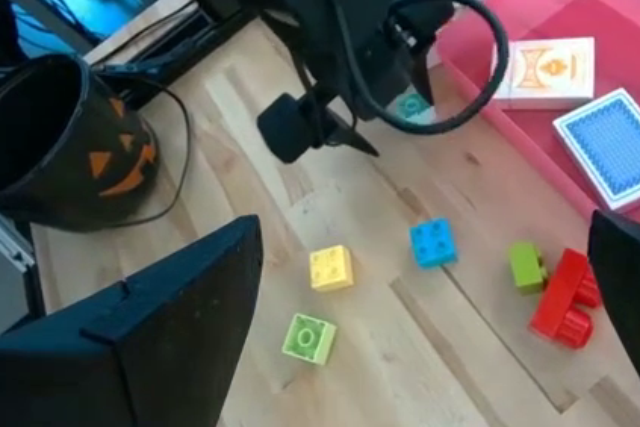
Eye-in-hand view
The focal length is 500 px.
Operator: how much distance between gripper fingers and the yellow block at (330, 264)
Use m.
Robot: 0.332 m
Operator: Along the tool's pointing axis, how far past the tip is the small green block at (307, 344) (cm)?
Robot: 22.1 cm
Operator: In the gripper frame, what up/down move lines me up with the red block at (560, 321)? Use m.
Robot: down: 0.168 m
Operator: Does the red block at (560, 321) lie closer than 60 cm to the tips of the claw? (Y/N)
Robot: Y
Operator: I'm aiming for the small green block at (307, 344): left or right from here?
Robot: left
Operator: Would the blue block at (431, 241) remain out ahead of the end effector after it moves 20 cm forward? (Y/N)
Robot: Y
